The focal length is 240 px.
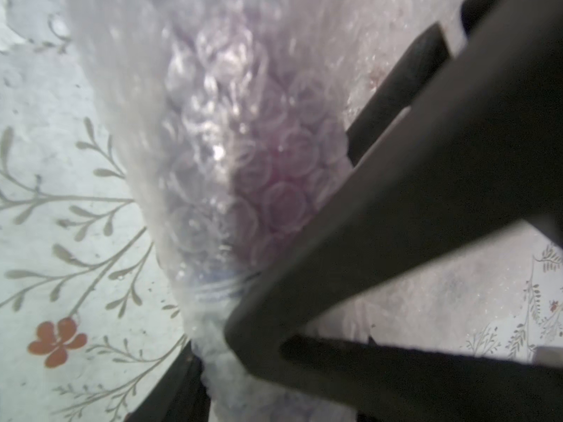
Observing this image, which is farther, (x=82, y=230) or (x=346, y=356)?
(x=82, y=230)

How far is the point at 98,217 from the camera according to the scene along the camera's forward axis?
0.091 m

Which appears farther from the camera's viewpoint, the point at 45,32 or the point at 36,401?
the point at 36,401

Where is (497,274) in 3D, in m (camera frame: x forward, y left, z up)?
(0.198, -0.180, -0.049)

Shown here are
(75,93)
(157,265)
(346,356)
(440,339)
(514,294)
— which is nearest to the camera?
(346,356)

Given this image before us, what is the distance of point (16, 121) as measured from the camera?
7.7 centimetres

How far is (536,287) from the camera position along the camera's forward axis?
0.750 feet

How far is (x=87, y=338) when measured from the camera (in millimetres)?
99

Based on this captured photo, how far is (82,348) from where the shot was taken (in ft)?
0.324

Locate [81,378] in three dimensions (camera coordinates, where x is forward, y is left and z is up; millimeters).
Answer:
(101, 84, -66)

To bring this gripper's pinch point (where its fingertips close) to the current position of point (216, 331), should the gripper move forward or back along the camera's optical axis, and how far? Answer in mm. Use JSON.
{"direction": "back", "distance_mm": 30}

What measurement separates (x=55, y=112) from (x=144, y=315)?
81 millimetres

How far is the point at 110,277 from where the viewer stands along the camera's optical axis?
9.7cm

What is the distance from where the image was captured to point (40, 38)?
7.5 centimetres

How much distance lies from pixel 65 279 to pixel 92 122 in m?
0.057

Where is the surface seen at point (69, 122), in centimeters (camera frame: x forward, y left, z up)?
(8.2, 7.4, 2.9)

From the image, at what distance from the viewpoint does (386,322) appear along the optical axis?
159 millimetres

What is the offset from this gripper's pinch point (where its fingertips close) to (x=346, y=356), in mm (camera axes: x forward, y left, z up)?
(-36, -15, 15)

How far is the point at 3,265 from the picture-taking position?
84 millimetres

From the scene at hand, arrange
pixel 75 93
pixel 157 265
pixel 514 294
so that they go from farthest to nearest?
1. pixel 514 294
2. pixel 157 265
3. pixel 75 93

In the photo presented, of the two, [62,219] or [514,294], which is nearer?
[62,219]

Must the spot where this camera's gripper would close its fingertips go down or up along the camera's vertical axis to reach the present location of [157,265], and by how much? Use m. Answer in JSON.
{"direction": "up", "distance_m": 0.027}

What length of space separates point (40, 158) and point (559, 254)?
39.1cm

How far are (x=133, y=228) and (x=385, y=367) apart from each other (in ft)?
0.321

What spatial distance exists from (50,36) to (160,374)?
0.432ft

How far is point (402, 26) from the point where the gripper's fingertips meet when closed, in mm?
152
